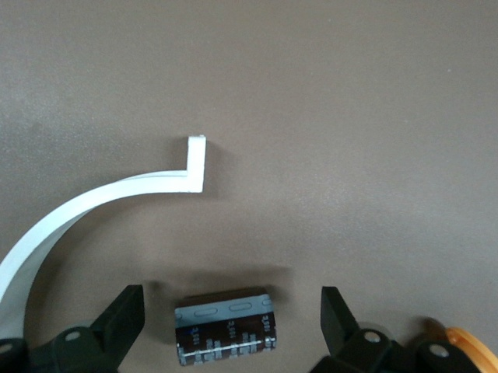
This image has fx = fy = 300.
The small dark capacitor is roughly 2.9 centimetres across.
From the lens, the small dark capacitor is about 13.5 centimetres away.
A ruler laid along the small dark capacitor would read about 4.5 centimetres.
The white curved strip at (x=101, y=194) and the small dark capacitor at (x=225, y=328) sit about 8.0 centimetres from each other.
